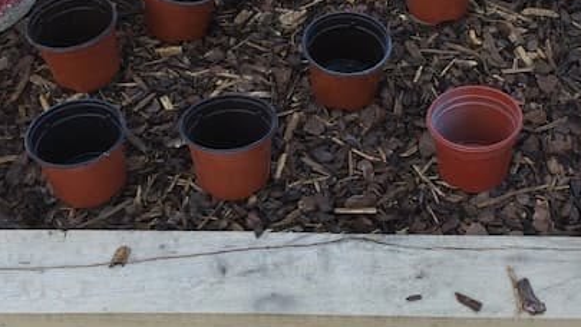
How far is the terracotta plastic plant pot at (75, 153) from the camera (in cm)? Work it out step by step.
Edge pixels: (76, 98), (76, 209)
Real size ~ 24.9 cm
Size in pixels = 209 - 98 = 111 px
Focal length ~ 1010 px
Depth = focal length * real size / size in pixels = 1010 * 24.9 / 111 = 226.6 cm
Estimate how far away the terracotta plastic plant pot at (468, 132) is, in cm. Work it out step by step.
Edge pixels: (474, 85), (474, 193)
Real size ~ 25.2 cm
Size in pixels = 193 - 85 = 108 px
Depth = focal length * real size / size in pixels = 1010 * 25.2 / 108 = 235.7 cm
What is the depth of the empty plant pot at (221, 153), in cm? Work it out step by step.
Edge pixels: (228, 93), (228, 201)
Real size ~ 24.2 cm
Size in pixels = 201 - 93 = 108 px
Depth = focal length * real size / size in pixels = 1010 * 24.2 / 108 = 226.3 cm
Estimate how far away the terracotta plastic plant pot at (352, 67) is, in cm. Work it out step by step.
Edge pixels: (346, 10), (346, 112)
Real size ~ 25.5 cm
Size in pixels = 112 - 10 = 102 px
Depth = focal length * real size / size in pixels = 1010 * 25.5 / 102 = 252.5 cm
